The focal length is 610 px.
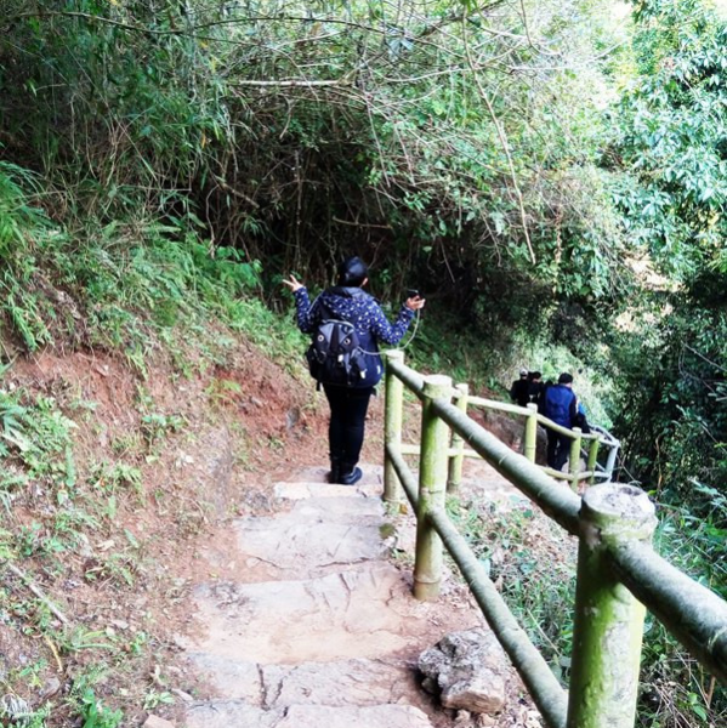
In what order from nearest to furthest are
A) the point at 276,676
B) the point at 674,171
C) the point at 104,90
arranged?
the point at 276,676 < the point at 104,90 < the point at 674,171

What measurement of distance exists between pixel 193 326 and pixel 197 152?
1362 mm

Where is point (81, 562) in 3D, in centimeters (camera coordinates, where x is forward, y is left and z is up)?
(263, 121, -85)

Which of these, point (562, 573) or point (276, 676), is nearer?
point (276, 676)

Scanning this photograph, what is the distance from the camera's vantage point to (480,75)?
200 inches

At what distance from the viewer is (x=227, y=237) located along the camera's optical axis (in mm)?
7230

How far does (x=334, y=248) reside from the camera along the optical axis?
8156mm

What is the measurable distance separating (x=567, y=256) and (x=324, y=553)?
18.2ft

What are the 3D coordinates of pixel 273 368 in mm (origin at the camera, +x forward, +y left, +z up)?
(6188, 906, -43)

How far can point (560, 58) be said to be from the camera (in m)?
5.10

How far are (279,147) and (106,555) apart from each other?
15.7 feet

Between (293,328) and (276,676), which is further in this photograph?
(293,328)

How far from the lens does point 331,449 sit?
454cm

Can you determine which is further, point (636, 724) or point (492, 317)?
point (492, 317)

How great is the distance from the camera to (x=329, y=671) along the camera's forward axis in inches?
89.3

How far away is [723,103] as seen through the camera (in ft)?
24.0

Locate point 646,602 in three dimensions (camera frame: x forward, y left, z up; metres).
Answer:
(1.01, -0.47, -0.39)

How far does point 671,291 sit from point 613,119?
3.38 meters

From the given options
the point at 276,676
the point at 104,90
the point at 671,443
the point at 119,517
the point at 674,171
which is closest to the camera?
the point at 276,676

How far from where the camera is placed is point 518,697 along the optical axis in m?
2.09

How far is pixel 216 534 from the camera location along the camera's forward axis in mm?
3541

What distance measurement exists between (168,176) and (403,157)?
2.32m

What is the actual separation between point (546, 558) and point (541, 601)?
1.41ft
